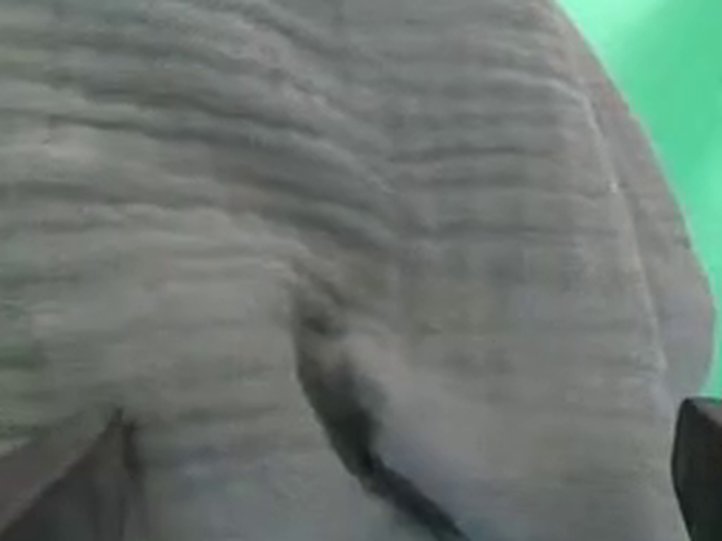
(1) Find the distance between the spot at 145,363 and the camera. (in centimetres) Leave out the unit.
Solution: 10.7
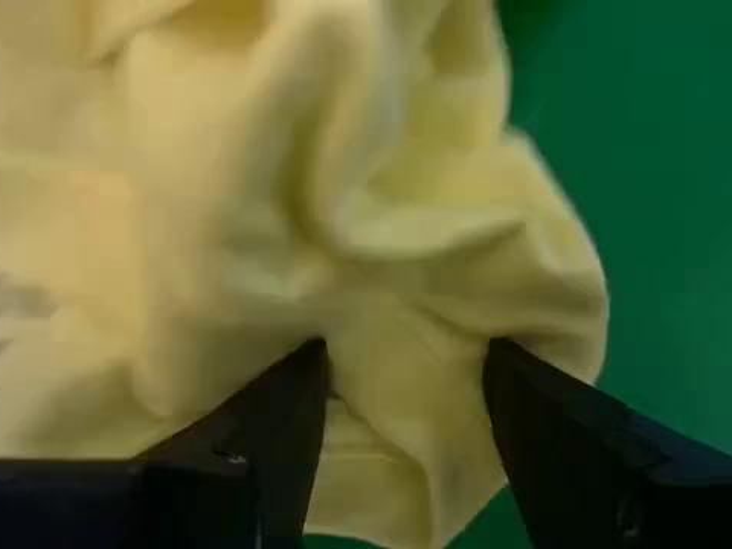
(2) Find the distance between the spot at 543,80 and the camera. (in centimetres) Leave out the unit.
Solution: 11.5
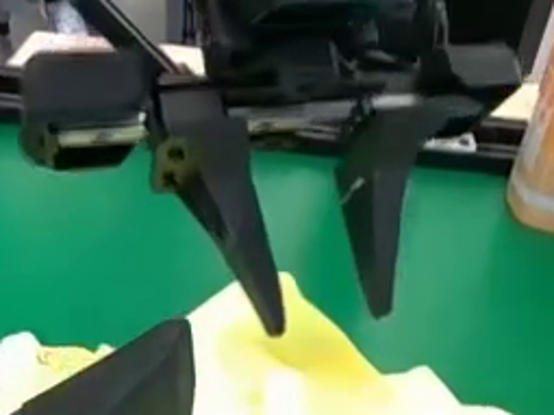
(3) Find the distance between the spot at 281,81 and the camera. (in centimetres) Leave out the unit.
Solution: 25.5
